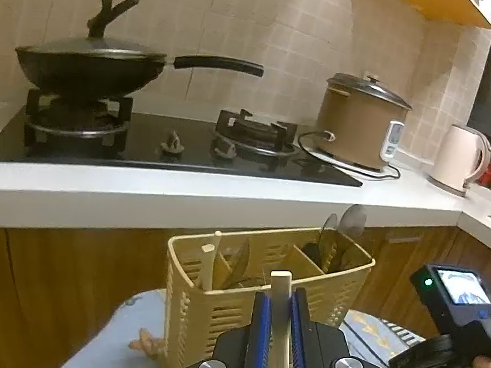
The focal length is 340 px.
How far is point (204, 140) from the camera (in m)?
0.697
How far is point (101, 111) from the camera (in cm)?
58.2
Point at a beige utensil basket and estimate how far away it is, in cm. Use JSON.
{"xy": [197, 317], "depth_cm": 23.0}
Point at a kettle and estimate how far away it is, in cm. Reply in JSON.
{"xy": [465, 151], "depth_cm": 106.8}
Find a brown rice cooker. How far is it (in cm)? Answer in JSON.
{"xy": [364, 116], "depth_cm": 90.1}
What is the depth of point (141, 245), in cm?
43.8
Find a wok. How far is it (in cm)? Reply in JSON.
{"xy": [95, 66], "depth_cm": 45.1}
